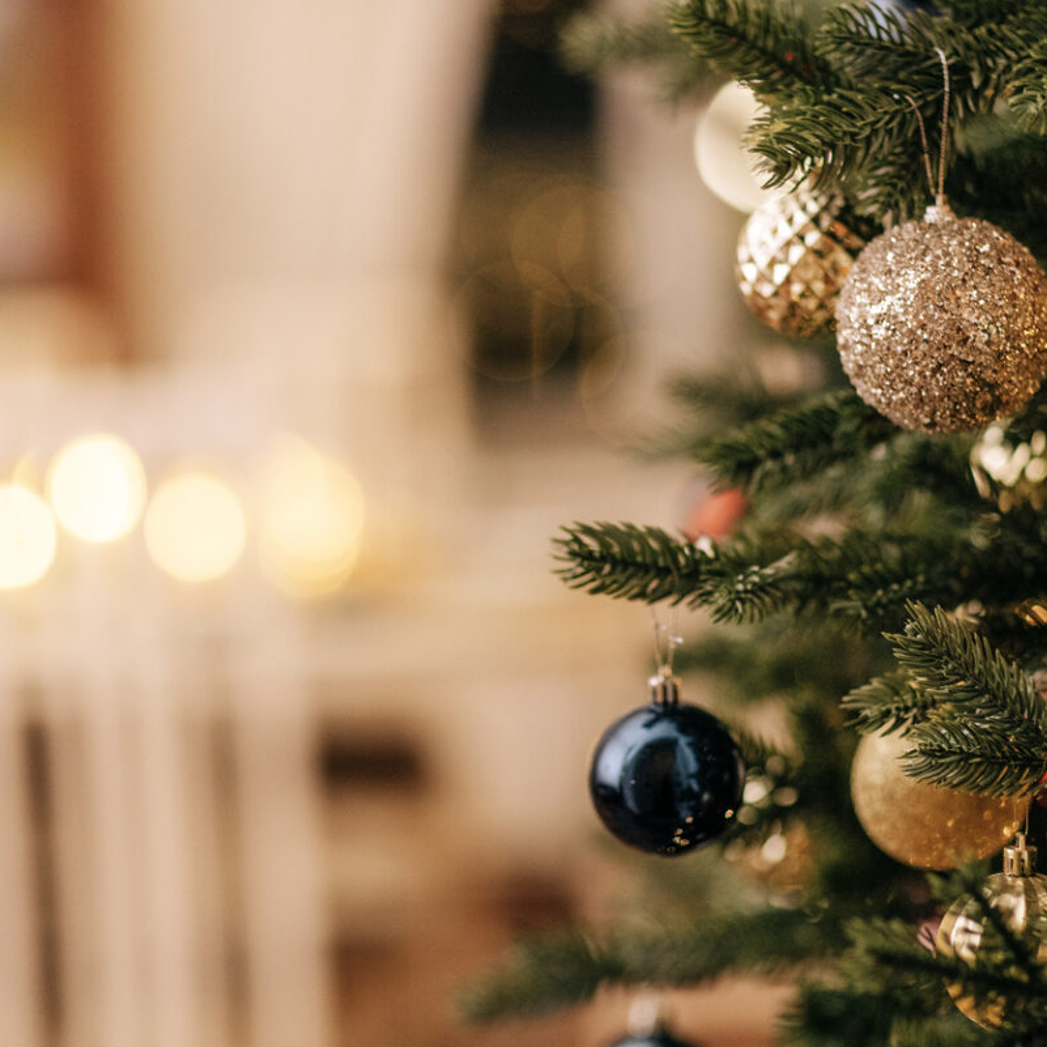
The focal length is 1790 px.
Q1. In three-dimensional space, how far apart are the small gold ball ornament at (945,323) and the ornament hanging loop at (940,144)? Give it in centimeters. Reply in plain English.
A1. In the real scene, the small gold ball ornament at (945,323) and the ornament hanging loop at (940,144) are separated by 8.4 centimetres, point to point.

Q2. Looking at the picture, what's the actual width of the ornament hanging loop at (940,144)? Give it in centimeters. Reply in plain English.
A2. In reality, the ornament hanging loop at (940,144) is 0.9 centimetres wide.

Q3. Report the longest visible dimension of the ornament hanging loop at (940,144). Give it in centimeters. Reply in plain English.
A3. End to end, the ornament hanging loop at (940,144) spans about 6.4 centimetres.

